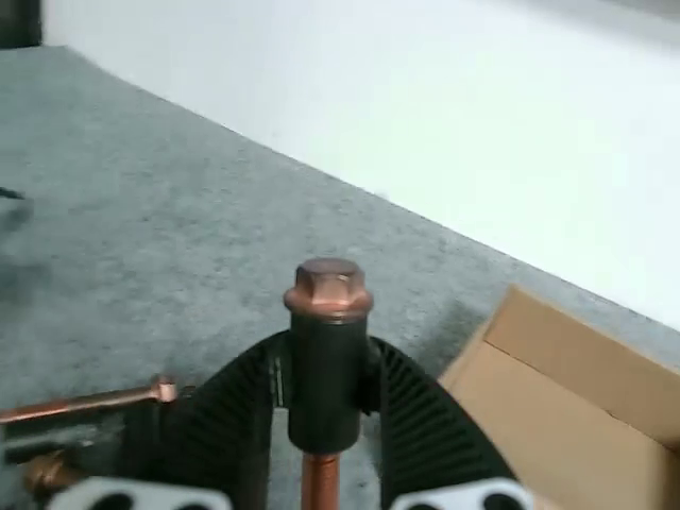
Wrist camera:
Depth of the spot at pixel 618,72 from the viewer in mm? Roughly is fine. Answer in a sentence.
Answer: Its depth is about 375 mm.
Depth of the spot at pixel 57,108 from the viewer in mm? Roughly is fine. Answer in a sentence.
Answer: Its depth is about 491 mm.
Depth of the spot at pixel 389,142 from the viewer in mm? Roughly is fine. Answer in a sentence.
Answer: Its depth is about 478 mm.
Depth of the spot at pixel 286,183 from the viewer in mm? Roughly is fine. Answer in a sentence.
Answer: Its depth is about 476 mm.
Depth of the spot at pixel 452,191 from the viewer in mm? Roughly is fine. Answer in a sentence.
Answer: Its depth is about 469 mm.
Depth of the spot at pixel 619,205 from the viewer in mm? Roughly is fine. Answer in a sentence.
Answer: Its depth is about 410 mm.
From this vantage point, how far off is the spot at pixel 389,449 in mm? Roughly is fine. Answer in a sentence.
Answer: It's 88 mm away.
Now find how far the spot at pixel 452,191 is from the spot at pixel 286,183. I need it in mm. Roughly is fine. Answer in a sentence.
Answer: The distance is about 164 mm.
